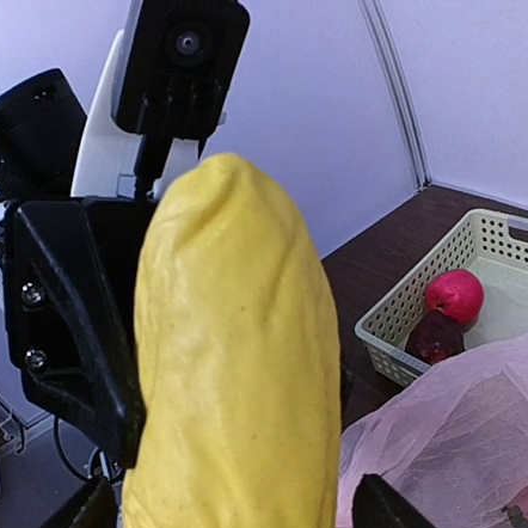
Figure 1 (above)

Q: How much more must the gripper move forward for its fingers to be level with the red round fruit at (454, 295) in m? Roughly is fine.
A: Roughly 0.34 m.
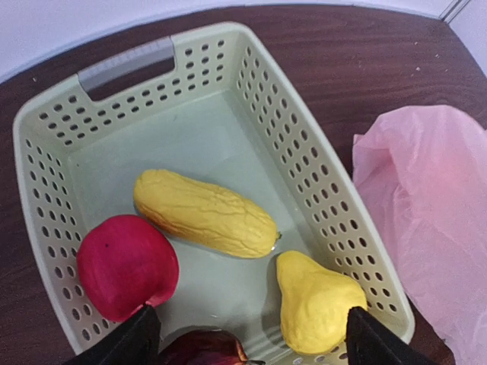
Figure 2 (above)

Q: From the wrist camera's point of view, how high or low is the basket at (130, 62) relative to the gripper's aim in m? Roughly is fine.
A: 0.11 m up.
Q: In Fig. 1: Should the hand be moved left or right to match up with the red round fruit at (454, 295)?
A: Right.
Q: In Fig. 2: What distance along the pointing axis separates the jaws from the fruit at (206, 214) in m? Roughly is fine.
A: Roughly 0.10 m.
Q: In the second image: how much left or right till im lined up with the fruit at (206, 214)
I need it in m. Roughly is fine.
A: 0.03 m to the left.
